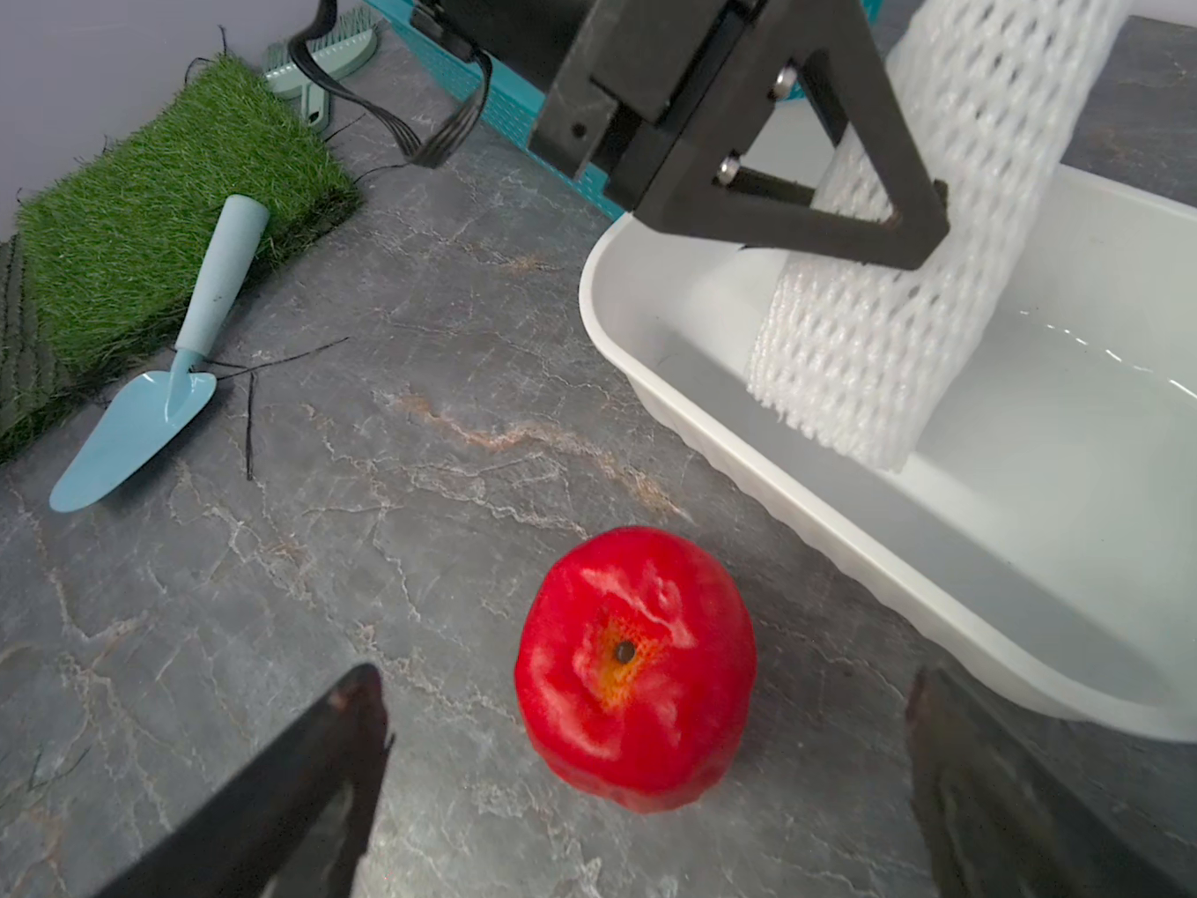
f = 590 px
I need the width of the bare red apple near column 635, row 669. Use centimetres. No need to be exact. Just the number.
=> 6
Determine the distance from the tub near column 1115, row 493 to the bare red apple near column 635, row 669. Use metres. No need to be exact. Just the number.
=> 0.19
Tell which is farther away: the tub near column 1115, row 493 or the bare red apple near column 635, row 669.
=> tub
